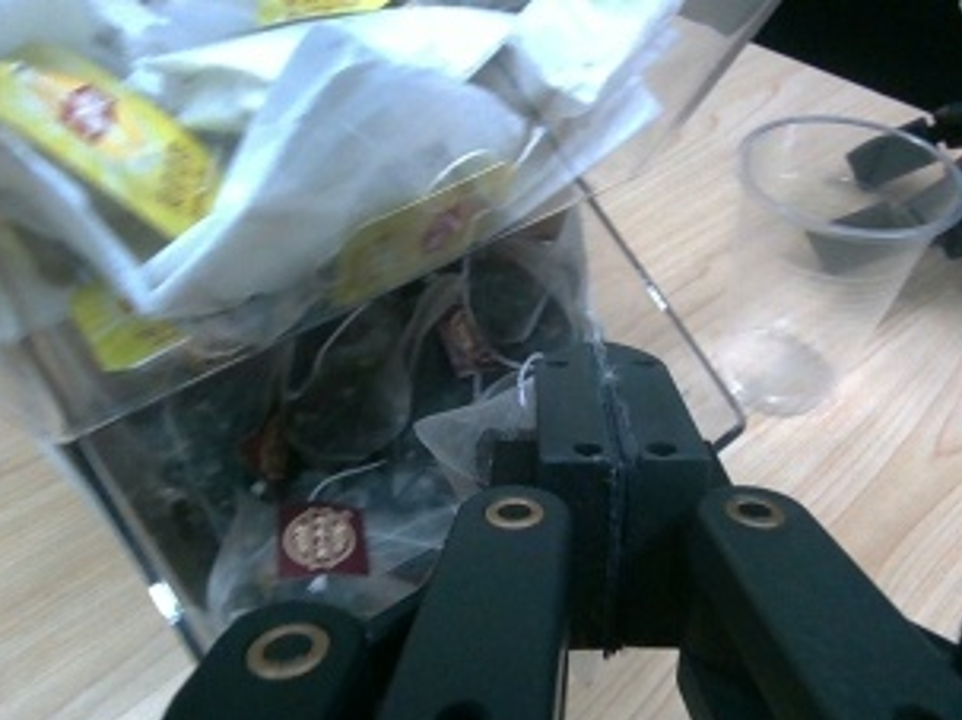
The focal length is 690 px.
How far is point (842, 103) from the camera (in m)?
0.43
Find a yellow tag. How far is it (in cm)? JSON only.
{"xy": [150, 185], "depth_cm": 8.8}
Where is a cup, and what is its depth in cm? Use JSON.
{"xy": [855, 191], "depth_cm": 24.3}
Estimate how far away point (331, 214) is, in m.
0.09
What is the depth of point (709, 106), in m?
0.43
